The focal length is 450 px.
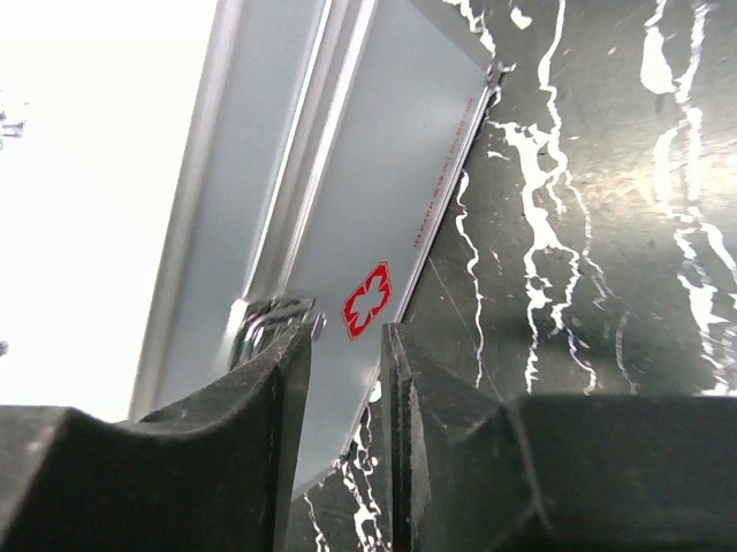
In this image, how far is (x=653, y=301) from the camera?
19.2 cm

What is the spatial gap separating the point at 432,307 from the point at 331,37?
0.513 feet

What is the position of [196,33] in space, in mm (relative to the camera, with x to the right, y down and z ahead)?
(-38, -54, 99)

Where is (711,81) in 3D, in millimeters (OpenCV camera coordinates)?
(133, -78, 175)

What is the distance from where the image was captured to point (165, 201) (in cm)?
11.0

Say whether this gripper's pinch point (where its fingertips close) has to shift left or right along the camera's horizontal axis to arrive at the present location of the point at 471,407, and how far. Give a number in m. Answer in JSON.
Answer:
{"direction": "right", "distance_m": 0.026}

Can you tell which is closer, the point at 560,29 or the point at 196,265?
the point at 196,265

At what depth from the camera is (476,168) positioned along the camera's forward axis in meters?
0.229

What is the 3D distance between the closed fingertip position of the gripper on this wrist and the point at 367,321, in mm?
73

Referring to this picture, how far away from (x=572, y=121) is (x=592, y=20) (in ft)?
0.140

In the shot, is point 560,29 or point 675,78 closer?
point 675,78

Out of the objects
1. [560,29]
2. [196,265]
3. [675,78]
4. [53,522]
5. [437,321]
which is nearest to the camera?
[53,522]

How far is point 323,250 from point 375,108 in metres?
0.052

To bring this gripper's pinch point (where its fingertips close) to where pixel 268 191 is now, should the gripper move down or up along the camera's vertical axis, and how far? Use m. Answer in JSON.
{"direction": "up", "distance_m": 0.042}

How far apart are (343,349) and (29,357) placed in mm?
121

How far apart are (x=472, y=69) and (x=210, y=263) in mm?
145

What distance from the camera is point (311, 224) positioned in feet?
0.492

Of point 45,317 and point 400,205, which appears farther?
point 400,205

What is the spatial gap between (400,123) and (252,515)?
0.136m

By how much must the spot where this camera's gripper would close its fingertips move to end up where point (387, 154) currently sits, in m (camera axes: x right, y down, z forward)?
(0.015, -0.064, 0.020)

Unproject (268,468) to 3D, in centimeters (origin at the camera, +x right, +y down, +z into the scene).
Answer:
(-2.4, 4.4, 10.6)

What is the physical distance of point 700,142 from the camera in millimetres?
178

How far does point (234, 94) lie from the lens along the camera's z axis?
0.108 metres

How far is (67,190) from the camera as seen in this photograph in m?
0.132

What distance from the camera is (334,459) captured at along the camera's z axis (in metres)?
0.275

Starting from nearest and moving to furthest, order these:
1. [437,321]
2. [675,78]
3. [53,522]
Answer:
[53,522] < [675,78] < [437,321]

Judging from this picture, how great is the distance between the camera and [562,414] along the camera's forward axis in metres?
0.039
